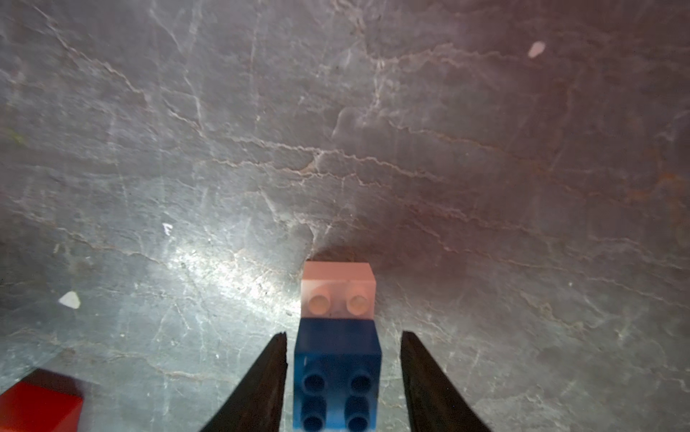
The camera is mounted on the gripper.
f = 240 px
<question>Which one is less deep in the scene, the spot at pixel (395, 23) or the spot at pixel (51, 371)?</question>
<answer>Between the spot at pixel (395, 23) and the spot at pixel (51, 371), the one closer to the camera is the spot at pixel (395, 23).</answer>
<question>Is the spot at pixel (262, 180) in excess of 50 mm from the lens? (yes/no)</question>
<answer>Yes.</answer>
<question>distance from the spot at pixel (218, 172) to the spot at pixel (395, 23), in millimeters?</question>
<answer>Measured point to point, the spot at pixel (218, 172) and the spot at pixel (395, 23) are 97 mm apart.</answer>
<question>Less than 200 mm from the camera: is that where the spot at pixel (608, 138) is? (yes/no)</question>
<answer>Yes.</answer>
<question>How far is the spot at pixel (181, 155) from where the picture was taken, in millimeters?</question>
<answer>The spot at pixel (181, 155) sits 107 mm from the camera.</answer>
